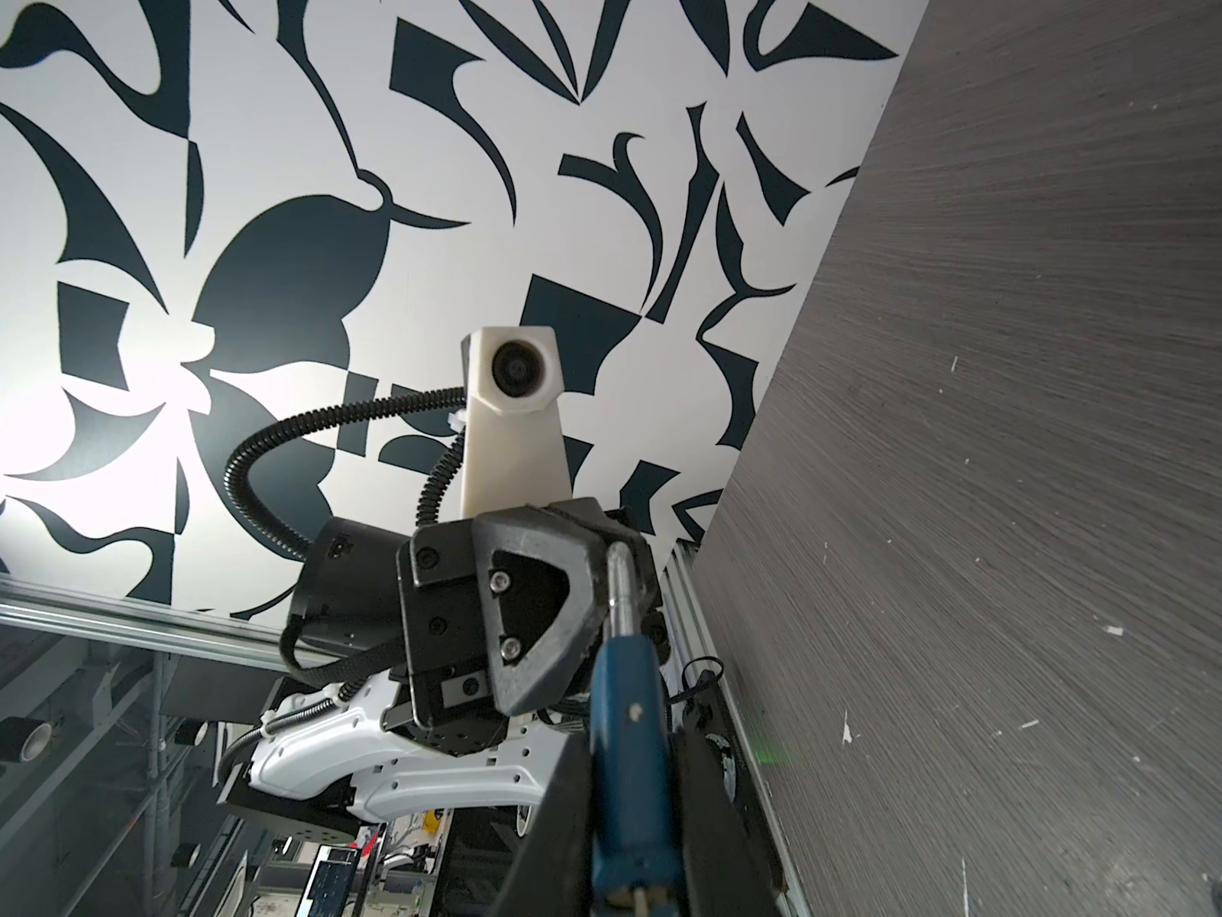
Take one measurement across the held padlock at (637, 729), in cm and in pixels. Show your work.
Actual span ≈ 1.3 cm
Edge pixels: (589, 730), (667, 729)
Span in pixels = √((667 − 589)² + (730 − 729)²) = 78 px
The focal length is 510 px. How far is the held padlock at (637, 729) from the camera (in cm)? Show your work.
Distance = focal length × actual span ÷ span in pixels = 510 × 1.3 ÷ 78 = 8.5 cm
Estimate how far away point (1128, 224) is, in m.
0.260
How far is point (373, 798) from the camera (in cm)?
41.0
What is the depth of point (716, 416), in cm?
67.8
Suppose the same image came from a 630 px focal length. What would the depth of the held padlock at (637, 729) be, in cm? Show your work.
Distance = focal length × actual span ÷ span in pixels = 630 × 1.3 ÷ 78 = 10.5 cm
